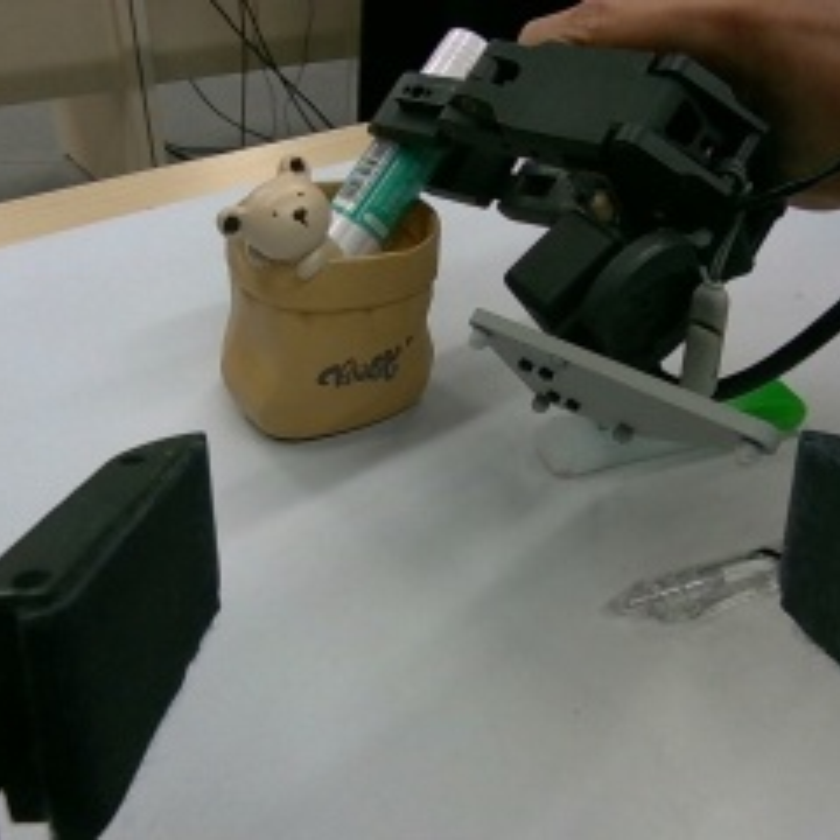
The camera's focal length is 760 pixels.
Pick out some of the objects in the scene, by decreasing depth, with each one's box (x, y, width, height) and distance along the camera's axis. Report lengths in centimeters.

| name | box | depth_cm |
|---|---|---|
| brown bear pen holder | [220, 158, 221, 283] | 26.6 |
| clear plastic object | [609, 546, 171, 77] | 25.4 |

